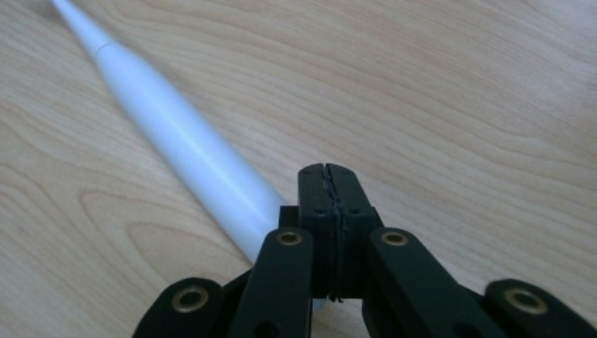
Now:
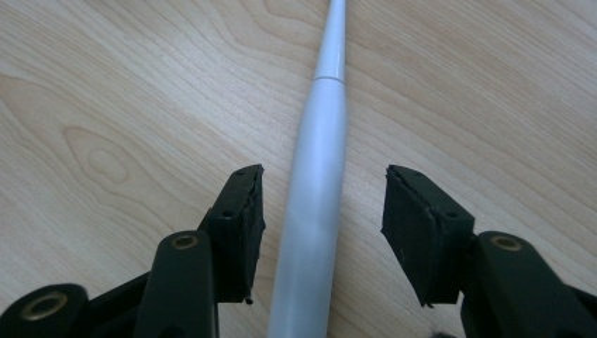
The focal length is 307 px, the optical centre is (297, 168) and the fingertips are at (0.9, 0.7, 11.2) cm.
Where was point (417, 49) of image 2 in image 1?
[293, 8]
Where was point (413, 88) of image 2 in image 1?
[291, 36]
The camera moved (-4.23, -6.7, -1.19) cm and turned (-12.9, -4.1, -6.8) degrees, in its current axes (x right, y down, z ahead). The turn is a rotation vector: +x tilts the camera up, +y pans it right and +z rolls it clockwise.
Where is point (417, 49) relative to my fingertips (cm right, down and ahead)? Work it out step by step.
Match in image 1: (293, 8)
Lens distortion: small
With the camera's turn undone = (293, 8) rotated by (12.9, 4.1, 6.8) degrees = (343, -92)
Parallax in y = -92 - 49 = -141 px
Pixels from centre = -92 - 168 = -260 px
Depth = (focal length × move down - pixels from centre × move ahead) / parallax = (307 × (-6.7) - (-260) × (-1.19)) / (-141) = (-2056.9 - 309.4) / (-141) = -2366.3 / (-141) = 16.8 cm
Right of the camera = (x - centre x) × depth / focal length = (417 - 297) × 16.8 / 307 = 6.6 cm
Down from the camera = (y - centre y) × depth / focal length = (49 - 168) × 16.8 / 307 = -6.5 cm
Offset = (right, down, depth) - fingertips = (6.6, -6.5, 16.8) - (0.9, 0.7, 11.2) = (5.7, -7.2, 5.6) cm
Would closing now pinch that exact spot? no
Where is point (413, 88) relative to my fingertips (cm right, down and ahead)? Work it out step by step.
Match in image 1: (291, 36)
Lens distortion: small
With the camera's turn undone = (291, 36) rotated by (12.9, 4.1, 6.8) degrees = (336, -55)
Parallax in y = -55 - 88 = -143 px
Pixels from centre = -55 - 168 = -223 px
Depth = (focal length × move down - pixels from centre × move ahead) / parallax = (307 × (-6.7) - (-223) × (-1.19)) / (-143) = (-2056.9 - 265.37) / (-143) = -2322.27 / (-143) = 16.2 cm
Right of the camera = (x - centre x) × depth / focal length = (413 - 297) × 16.2 / 307 = 6.1 cm
Down from the camera = (y - centre y) × depth / focal length = (88 - 168) × 16.2 / 307 = -4.2 cm
Offset = (right, down, depth) - fingertips = (6.1, -4.2, 16.2) - (0.9, 0.7, 11.2) = (5.2, -4.9, 5.0) cm
Would closing now pinch that exact spot? no
